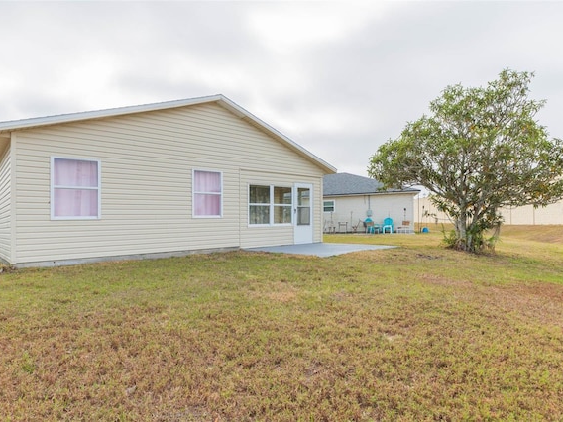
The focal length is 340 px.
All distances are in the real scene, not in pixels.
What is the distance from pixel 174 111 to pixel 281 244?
5245 millimetres

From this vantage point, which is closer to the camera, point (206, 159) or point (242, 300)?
point (242, 300)

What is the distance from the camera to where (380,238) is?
52.6 ft

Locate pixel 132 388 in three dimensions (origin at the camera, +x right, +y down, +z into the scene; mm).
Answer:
(-1130, 1347, 2535)

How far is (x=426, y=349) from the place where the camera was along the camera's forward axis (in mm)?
3178

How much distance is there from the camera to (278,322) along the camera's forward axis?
3810mm

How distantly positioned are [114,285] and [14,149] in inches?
153

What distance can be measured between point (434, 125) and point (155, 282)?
30.9 feet

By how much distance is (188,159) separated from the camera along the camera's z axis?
927 cm

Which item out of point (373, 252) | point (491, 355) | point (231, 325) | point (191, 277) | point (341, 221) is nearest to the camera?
point (491, 355)

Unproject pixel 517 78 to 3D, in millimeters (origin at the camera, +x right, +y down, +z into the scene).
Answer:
(6958, -3894, 9898)

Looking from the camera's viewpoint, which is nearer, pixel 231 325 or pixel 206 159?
pixel 231 325

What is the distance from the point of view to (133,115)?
8.35m

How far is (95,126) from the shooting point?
780 cm

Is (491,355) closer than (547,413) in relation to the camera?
No

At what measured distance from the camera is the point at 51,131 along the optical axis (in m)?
7.22

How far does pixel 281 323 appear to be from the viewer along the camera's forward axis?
3.78m

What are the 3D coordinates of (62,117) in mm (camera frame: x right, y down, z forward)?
(-4667, -1998, 7146)

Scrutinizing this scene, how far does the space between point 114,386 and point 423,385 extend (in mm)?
2356

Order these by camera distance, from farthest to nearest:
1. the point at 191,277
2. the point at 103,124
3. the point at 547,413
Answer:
the point at 103,124
the point at 191,277
the point at 547,413

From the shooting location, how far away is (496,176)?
10075 mm

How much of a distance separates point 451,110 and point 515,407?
979 cm

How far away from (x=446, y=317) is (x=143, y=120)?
26.1 feet
